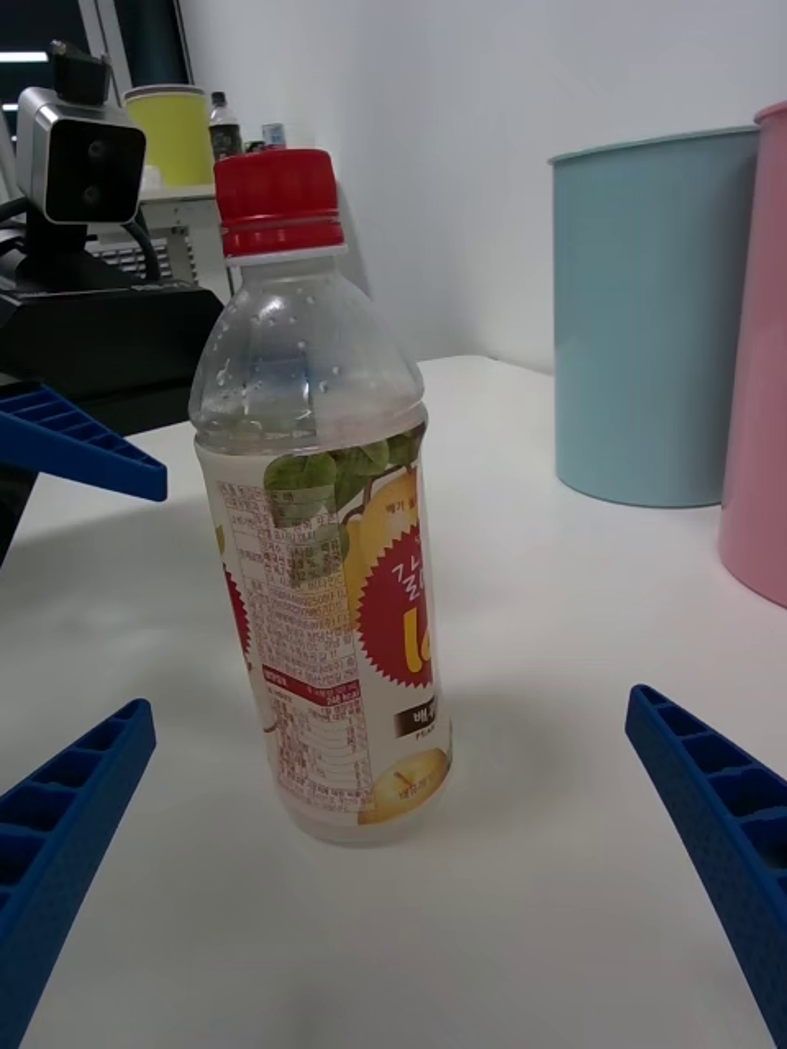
If the bottle at pixel x=310, y=438 were moved to exactly where the yellow cup is, would it look smaller in the photo? Yes.
If the yellow cup were turned to face toward the bottle at pixel x=310, y=438, which way would it face in the image, left or right? Right.
Suppose scene points in front of the lens get negative z values. Which object's z is the minimum of the two, the bottle at pixel x=310, y=438 or the yellow cup? The yellow cup.
In photo terms, if a rope tied to the yellow cup is pulled rightwards, does the yellow cup move toward the centre or away from the centre? Toward the centre.
In a Cartesian frame with y pointing up over the image, would subtracting the y of the yellow cup from the y of the bottle at pixel x=310, y=438 give a negative or positive number? Negative.
